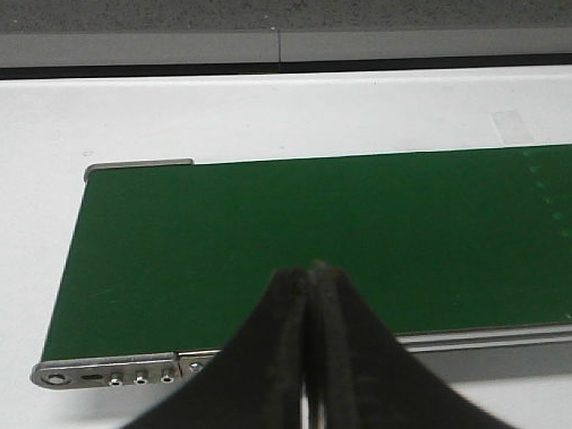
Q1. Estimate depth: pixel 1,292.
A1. The depth is 43.1 centimetres.

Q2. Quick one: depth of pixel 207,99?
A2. The depth is 57.2 centimetres.

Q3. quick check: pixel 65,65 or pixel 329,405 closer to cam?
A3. It looks like pixel 329,405 is nearer.

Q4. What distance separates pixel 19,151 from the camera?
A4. About 52.6 centimetres.

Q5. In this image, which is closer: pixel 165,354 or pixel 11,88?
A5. Pixel 165,354 is nearer the lens.

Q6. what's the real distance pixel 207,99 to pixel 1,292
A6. They're about 26.2 centimetres apart.

